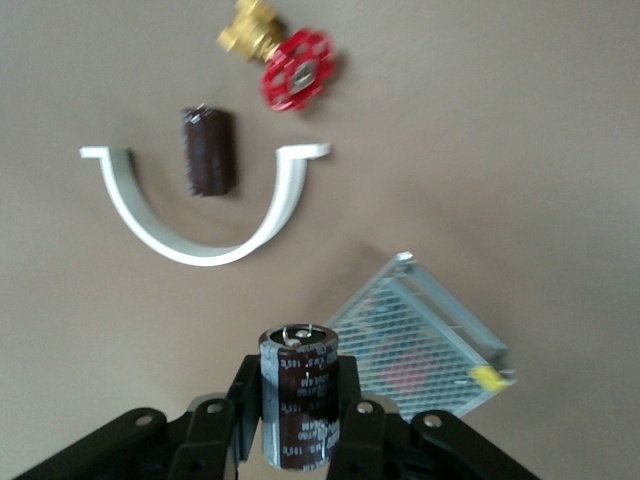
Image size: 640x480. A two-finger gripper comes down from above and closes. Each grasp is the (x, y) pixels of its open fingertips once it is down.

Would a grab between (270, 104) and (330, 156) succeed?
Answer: No

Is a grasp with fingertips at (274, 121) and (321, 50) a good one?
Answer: No

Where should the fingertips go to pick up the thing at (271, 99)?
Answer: [[273, 28], [340, 120]]

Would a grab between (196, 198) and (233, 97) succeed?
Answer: Yes

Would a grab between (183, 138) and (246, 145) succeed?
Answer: Yes

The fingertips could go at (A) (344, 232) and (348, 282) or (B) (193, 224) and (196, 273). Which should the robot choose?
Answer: B

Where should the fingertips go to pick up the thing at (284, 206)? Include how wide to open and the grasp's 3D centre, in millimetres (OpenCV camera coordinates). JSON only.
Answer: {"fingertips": [[211, 235], [215, 269]], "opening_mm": 30, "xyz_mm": [-89, 7, 315]}

